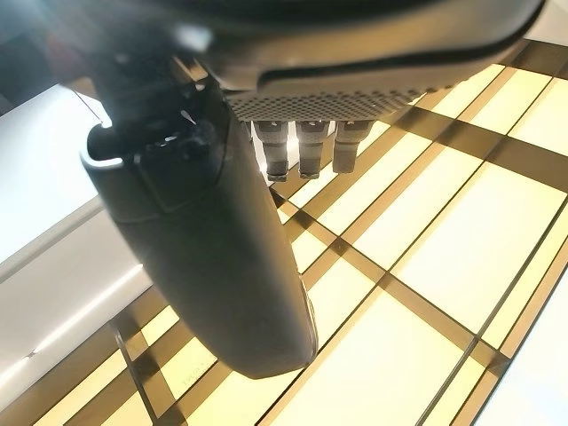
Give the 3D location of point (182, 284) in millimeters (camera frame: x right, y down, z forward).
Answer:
(-23, 15, 61)

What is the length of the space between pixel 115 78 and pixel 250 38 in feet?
0.076

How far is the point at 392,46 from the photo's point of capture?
44mm

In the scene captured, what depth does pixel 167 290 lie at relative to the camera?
63 mm

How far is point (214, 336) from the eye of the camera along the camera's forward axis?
0.069 meters

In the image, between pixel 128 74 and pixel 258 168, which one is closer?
pixel 128 74

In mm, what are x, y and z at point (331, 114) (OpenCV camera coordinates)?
(14, -29, 75)

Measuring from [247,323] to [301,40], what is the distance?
2.42 inches

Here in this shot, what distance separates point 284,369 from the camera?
3.87 inches

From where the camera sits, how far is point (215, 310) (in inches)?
2.53

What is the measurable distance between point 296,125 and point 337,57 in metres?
0.105

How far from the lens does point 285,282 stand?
0.069 m

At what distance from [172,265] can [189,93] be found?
1.38 inches

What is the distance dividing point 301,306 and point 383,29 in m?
0.075

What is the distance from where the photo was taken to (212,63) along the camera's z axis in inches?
1.86

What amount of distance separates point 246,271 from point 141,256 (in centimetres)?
2.3

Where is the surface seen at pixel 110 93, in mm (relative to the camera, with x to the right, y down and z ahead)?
(-29, -21, 45)

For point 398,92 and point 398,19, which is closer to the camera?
point 398,19

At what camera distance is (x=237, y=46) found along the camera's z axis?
0.142 ft

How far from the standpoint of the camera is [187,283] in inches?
2.38
